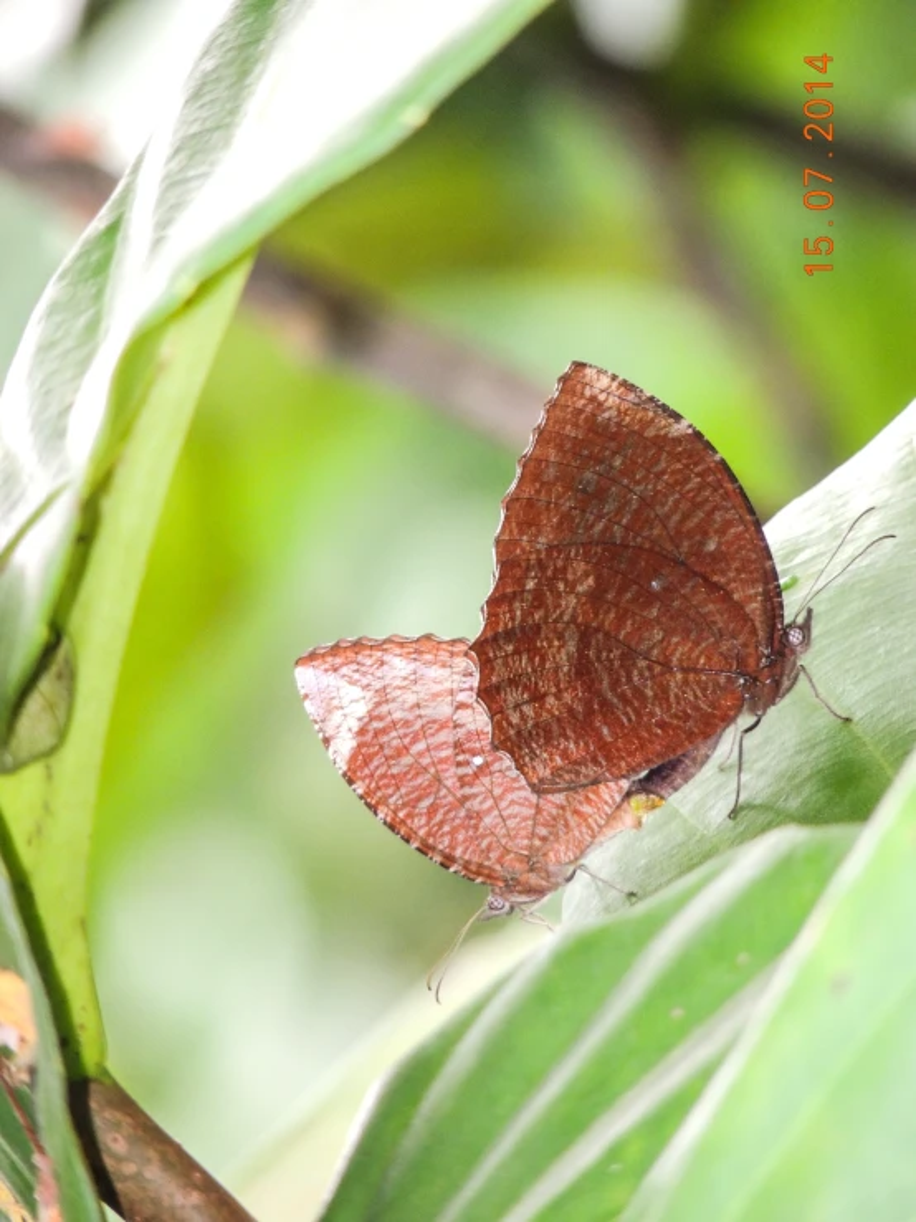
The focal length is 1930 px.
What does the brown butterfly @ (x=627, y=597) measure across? Roughly 1.3in
